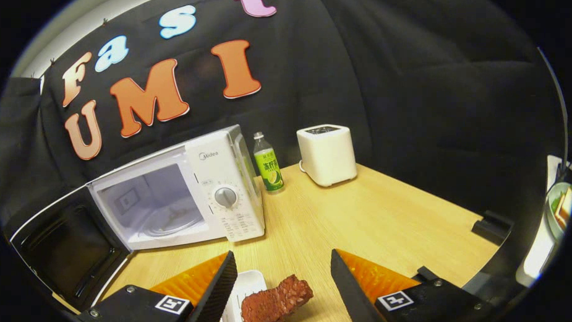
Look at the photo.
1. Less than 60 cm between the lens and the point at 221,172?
Yes.
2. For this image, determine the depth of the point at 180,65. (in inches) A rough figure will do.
~27 in.
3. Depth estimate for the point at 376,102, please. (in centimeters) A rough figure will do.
~88 cm.
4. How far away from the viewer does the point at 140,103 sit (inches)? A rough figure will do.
~27 in.
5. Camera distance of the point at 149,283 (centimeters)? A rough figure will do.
~26 cm.
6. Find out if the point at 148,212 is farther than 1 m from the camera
No.
